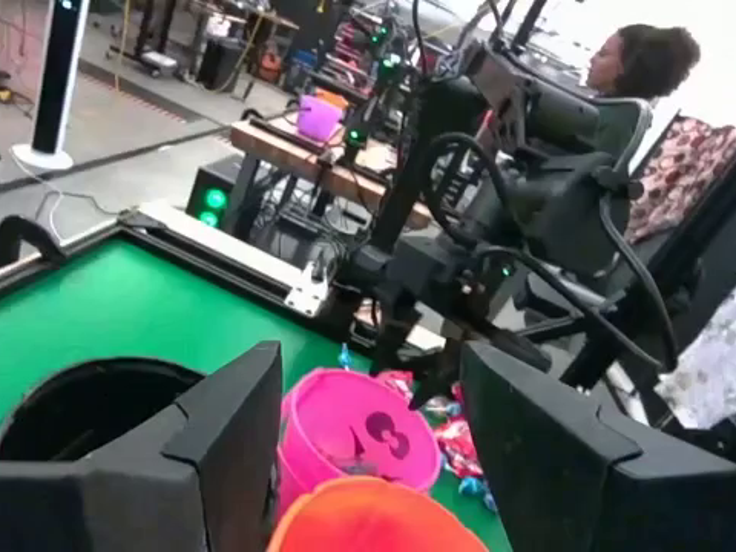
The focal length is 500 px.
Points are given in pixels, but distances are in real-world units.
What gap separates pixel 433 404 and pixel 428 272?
38.9 centimetres

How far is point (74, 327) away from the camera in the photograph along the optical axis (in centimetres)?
55.8

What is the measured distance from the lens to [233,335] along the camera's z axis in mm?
679

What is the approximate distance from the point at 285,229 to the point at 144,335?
2.130 metres

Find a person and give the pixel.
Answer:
(637, 63)

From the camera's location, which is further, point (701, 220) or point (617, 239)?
point (701, 220)

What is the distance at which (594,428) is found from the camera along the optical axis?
0.069m

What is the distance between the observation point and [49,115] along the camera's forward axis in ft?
9.036

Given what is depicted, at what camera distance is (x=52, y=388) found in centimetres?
32.4

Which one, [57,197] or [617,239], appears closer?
[617,239]

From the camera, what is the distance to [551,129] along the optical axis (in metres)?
0.393

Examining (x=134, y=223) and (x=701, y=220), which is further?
(x=134, y=223)

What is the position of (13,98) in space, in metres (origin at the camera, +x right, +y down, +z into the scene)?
(-2.457, -1.228, 3.253)

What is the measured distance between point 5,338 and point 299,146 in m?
1.523

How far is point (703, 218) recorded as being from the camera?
649 mm

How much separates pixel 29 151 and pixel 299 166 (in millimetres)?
2020

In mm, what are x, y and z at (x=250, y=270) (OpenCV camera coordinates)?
(-199, -9, 828)

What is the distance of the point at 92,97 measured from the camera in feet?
13.180
